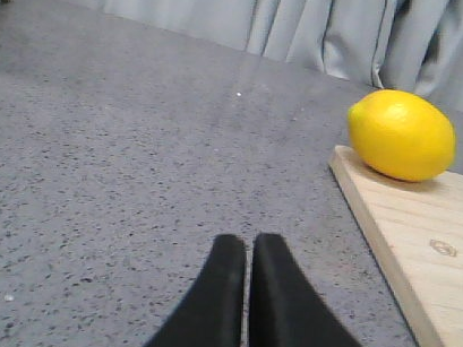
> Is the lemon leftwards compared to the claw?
No.
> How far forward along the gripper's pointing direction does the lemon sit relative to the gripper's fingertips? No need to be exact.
Approximately 265 mm.
